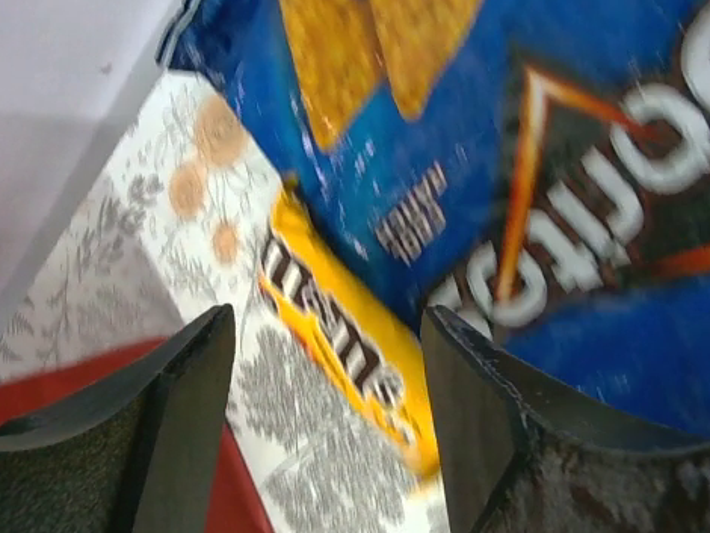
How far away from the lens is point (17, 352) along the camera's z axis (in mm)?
433

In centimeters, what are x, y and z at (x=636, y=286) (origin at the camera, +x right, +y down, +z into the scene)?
(7.8, 0.5, 16.6)

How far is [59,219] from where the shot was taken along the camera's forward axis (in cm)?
40.5

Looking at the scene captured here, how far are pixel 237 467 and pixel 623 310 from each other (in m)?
0.20

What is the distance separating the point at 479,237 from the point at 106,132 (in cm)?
27.4

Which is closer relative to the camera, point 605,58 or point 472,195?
point 605,58

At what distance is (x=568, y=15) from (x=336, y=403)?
0.570 feet

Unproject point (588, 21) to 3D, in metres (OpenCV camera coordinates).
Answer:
(0.064, -0.067, 0.162)

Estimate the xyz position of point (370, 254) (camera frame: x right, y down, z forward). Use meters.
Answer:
(0.005, -0.004, 0.214)

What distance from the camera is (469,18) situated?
0.609ft

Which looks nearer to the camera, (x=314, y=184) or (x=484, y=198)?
(x=484, y=198)

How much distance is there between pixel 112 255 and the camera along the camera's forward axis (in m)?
0.35

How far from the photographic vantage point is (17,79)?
30.8 cm

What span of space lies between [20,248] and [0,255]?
14 millimetres

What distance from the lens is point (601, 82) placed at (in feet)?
0.54

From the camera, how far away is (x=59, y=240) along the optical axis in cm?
38.3

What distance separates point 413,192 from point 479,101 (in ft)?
0.12

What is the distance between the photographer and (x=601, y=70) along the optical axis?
0.533 feet

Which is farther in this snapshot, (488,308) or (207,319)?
(488,308)

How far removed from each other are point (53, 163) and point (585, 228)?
0.34 meters

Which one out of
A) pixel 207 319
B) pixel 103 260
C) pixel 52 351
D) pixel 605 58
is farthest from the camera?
pixel 52 351

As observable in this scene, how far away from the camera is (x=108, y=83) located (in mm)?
348

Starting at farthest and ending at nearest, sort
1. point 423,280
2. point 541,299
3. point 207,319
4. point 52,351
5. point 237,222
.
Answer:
point 52,351 → point 237,222 → point 423,280 → point 541,299 → point 207,319
